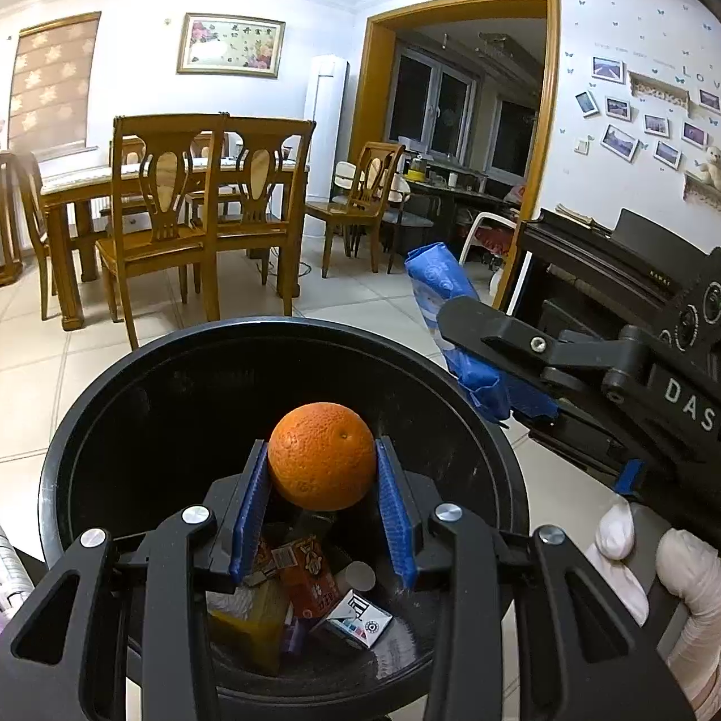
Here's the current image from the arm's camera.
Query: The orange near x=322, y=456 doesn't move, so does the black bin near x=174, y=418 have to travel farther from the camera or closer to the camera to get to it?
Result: Closer.
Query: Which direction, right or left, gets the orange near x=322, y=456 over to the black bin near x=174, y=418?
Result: Left.
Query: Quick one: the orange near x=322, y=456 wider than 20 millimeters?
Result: Yes.
